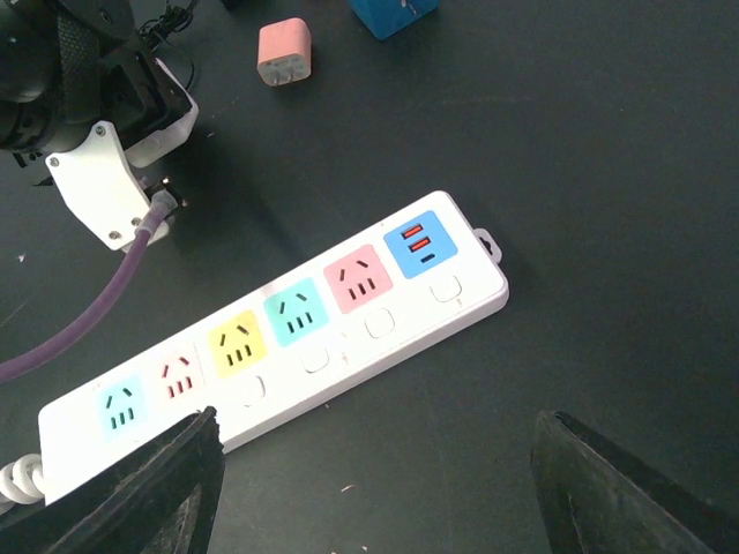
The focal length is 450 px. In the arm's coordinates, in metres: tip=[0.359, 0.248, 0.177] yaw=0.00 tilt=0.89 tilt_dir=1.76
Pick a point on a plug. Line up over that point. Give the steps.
Plug: pixel (283, 60)
Going straight down, the gripper lands at: (445, 460)
Gap right in the picture ≈ -0.109 m
Gap up in the picture ≈ 0.299 m
Picture right, in the arm's axes = (cos(yaw), sin(yaw)) = (cos(0.00), sin(0.00)) = (1.000, 0.000)
Picture up, in the arm's axes = (-sin(yaw), cos(yaw)) = (0.000, 1.000)
Move = gap right × picture right + gap up × picture up = -0.109 × (1.000, 0.000) + 0.299 × (0.000, 1.000) = (-0.109, 0.299) m
New position = tip + move = (0.359, 0.248) + (-0.109, 0.299) = (0.250, 0.547) m
Length of the move = √((-0.109)² + 0.299²) = 0.318 m
Lined up before the move (within 0.02 m)? 0.318 ≥ 0.02, so no
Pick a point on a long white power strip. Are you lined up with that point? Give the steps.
Long white power strip: pixel (417, 277)
Going straight down, the gripper lands at: (445, 460)
Gap right in the picture ≈ -0.008 m
Gap up in the picture ≈ 0.095 m
Picture right, in the arm's axes = (cos(yaw), sin(yaw)) = (cos(0.00), sin(0.00)) = (1.000, 0.000)
Picture up, in the arm's axes = (-sin(yaw), cos(yaw)) = (0.000, 1.000)
Move = gap right × picture right + gap up × picture up = -0.008 × (1.000, 0.000) + 0.095 × (0.000, 1.000) = (-0.008, 0.095) m
New position = tip + move = (0.359, 0.248) + (-0.008, 0.095) = (0.351, 0.343) m
Length of the move = √((-0.008)² + 0.095²) = 0.095 m
Lined up (within 0.02 m)? 0.095 ≥ 0.02, so no
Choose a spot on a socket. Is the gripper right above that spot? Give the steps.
Socket: pixel (358, 277)
Going straight down, the gripper lands at: (445, 460)
Gap right in the picture ≈ -0.043 m
Gap up in the picture ≈ 0.099 m
Picture right, in the arm's axes = (cos(yaw), sin(yaw)) = (cos(0.00), sin(0.00)) = (1.000, 0.000)
Picture up, in the arm's axes = (-sin(yaw), cos(yaw)) = (0.000, 1.000)
Move = gap right × picture right + gap up × picture up = -0.043 × (1.000, 0.000) + 0.099 × (0.000, 1.000) = (-0.043, 0.099) m
New position = tip + move = (0.359, 0.248) + (-0.043, 0.099) = (0.316, 0.347) m
Length of the move = √((-0.043)² + 0.099²) = 0.108 m
Lined up (within 0.02 m)? 0.108 ≥ 0.02, so no
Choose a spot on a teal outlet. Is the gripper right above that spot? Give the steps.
Teal outlet: pixel (296, 312)
Going straight down, the gripper lands at: (445, 460)
Gap right in the picture ≈ -0.081 m
Gap up in the picture ≈ 0.081 m
Picture right, in the arm's axes = (cos(yaw), sin(yaw)) = (cos(0.00), sin(0.00)) = (1.000, 0.000)
Picture up, in the arm's axes = (-sin(yaw), cos(yaw)) = (0.000, 1.000)
Move = gap right × picture right + gap up × picture up = -0.081 × (1.000, 0.000) + 0.081 × (0.000, 1.000) = (-0.081, 0.081) m
New position = tip + move = (0.359, 0.248) + (-0.081, 0.081) = (0.278, 0.329) m
Length of the move = √((-0.081)² + 0.081²) = 0.115 m
Lined up (within 0.02 m)? 0.115 ≥ 0.02, so no
